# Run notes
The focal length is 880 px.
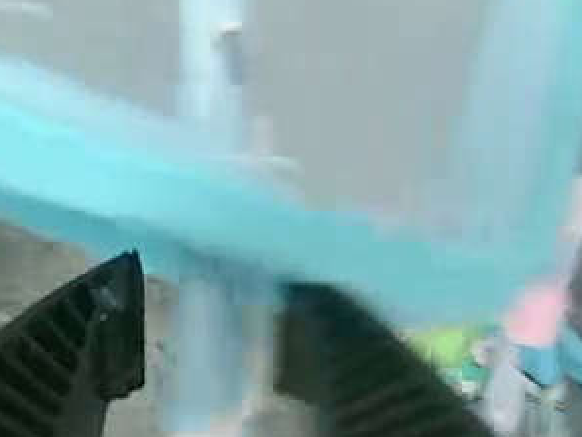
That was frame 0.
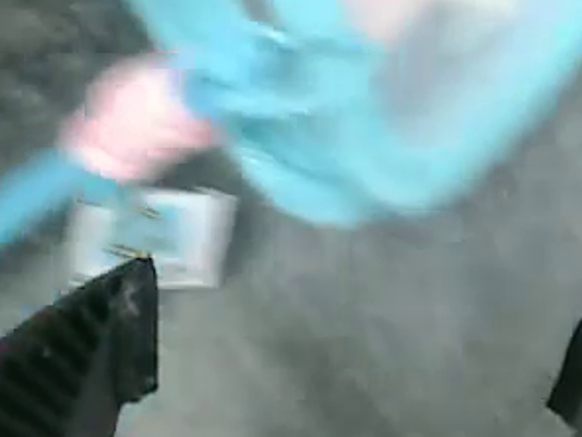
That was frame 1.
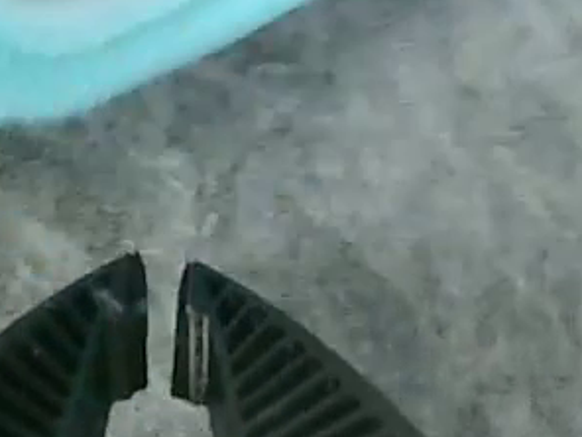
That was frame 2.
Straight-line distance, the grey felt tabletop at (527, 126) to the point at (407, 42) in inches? 1.4
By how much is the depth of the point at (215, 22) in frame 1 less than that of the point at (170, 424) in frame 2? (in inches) 1.3
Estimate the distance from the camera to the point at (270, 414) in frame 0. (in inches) 9.6
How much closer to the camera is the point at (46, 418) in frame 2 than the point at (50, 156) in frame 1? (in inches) 4.0
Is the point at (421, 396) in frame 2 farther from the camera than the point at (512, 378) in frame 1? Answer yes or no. No.
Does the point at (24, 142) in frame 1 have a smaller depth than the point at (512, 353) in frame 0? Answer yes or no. Yes.
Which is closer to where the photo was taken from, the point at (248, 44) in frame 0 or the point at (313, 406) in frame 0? point at (313, 406) in frame 0
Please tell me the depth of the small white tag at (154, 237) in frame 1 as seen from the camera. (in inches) 8.1
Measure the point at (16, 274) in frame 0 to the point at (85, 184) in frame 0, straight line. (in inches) 4.4
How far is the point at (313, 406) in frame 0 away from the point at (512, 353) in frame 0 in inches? 5.8
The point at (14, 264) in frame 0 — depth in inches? 8.8
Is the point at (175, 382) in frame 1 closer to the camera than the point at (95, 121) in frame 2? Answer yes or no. No.
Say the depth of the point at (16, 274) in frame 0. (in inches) 8.8
